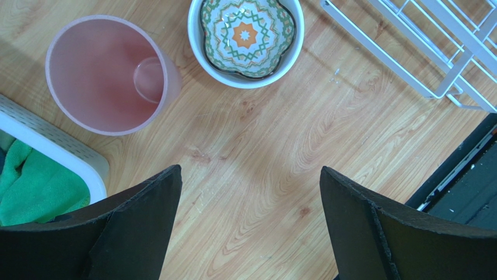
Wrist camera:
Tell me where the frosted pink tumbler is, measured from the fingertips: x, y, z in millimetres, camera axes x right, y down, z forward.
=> (-146, -88, 117)
